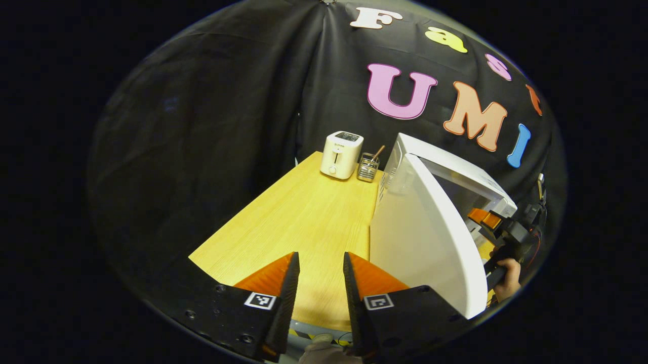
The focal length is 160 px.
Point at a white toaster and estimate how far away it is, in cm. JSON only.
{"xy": [341, 154], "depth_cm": 54.3}
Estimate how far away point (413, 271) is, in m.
0.142
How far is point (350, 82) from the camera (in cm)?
62.0
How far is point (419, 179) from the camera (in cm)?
21.3
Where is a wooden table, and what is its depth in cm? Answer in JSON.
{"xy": [298, 227], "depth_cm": 36.7}
